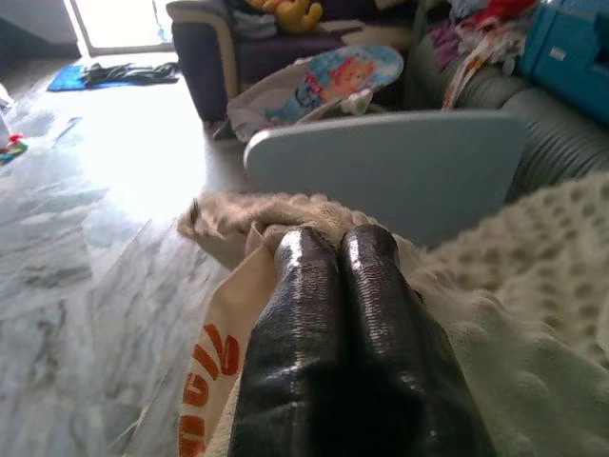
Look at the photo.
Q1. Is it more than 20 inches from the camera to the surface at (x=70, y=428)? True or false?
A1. true

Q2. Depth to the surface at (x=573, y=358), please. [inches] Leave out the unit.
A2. 3.6

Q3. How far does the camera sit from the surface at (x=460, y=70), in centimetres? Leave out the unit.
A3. 124.2

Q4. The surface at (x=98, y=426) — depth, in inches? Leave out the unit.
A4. 32.7

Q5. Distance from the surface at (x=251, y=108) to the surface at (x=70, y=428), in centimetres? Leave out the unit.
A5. 112.9

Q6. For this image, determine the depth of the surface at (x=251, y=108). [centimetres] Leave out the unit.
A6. 146.7

